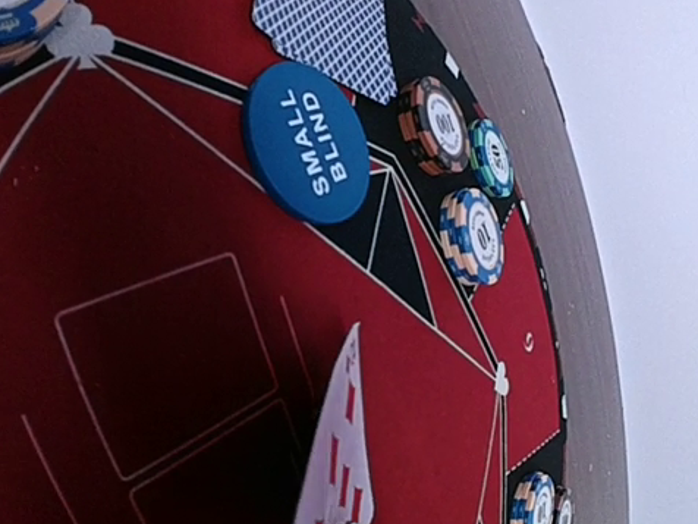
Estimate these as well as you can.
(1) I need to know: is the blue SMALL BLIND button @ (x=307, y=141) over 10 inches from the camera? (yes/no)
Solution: no
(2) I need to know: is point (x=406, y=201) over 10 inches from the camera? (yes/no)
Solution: no
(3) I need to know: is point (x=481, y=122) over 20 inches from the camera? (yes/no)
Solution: no
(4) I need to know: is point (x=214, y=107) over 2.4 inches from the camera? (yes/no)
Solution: yes
